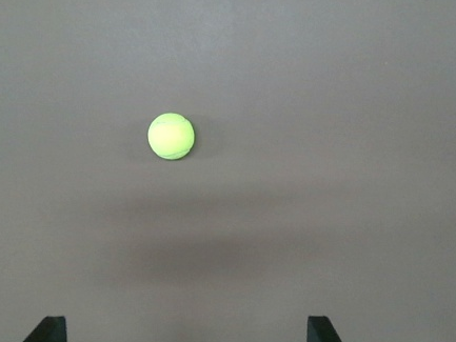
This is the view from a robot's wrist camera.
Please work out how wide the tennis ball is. Somewhere near 0.067 m.
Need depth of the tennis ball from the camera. Roughly 0.573 m.
